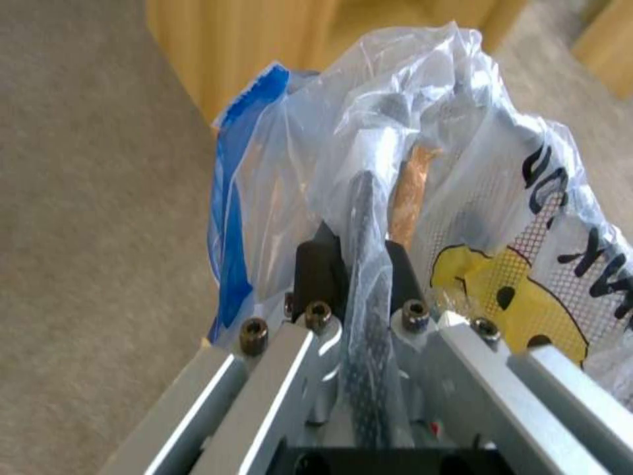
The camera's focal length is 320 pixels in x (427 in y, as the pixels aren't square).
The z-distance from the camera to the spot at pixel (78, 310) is 40.5 centimetres.
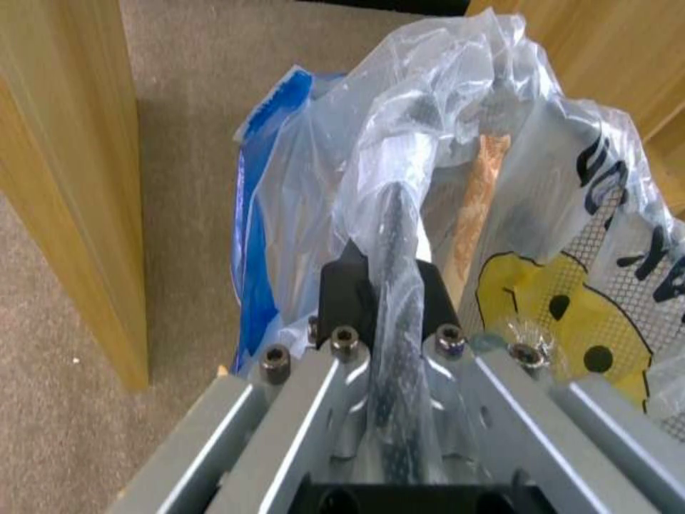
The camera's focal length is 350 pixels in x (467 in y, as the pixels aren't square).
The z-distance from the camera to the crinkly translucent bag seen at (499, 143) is 16.4 centimetres.
